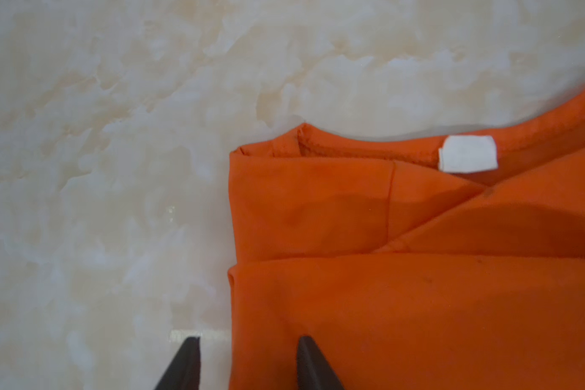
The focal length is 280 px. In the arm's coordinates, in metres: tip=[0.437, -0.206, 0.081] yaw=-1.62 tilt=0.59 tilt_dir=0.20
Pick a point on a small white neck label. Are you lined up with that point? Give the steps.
Small white neck label: at (467, 159)
Where the gripper would land: (252, 349)
Error right in the picture ≈ 0.101 m
Error up in the picture ≈ 0.070 m
Picture right, in the arm's axes = (cos(yaw), sin(yaw)) = (cos(-1.62), sin(-1.62)) = (-0.049, -0.999)
Picture up, in the arm's axes = (-sin(yaw), cos(yaw)) = (0.999, -0.049)
Move = error right × picture right + error up × picture up = 0.101 × (-0.049, -0.999) + 0.070 × (0.999, -0.049) = (0.065, -0.104) m
Target = tip + move = (0.437, -0.206) + (0.065, -0.104) = (0.502, -0.310) m
Distance to move = √(0.065² + (-0.104)²) = 0.123 m
Lined up (within 0.02 m)? 0.123 ≥ 0.02, so no
